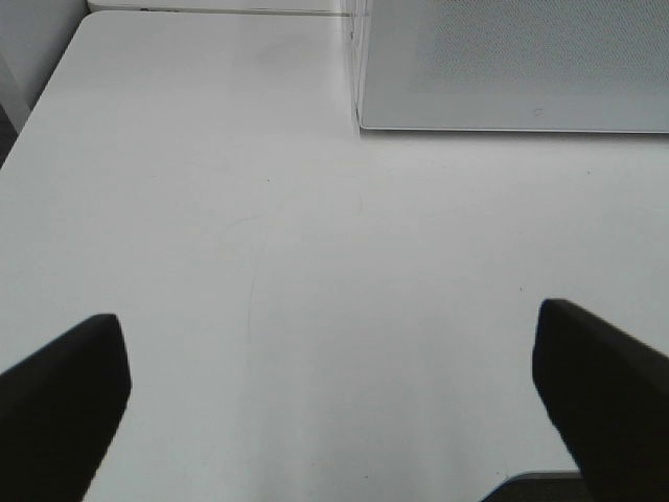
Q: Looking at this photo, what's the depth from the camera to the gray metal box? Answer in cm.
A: 47.1 centimeters
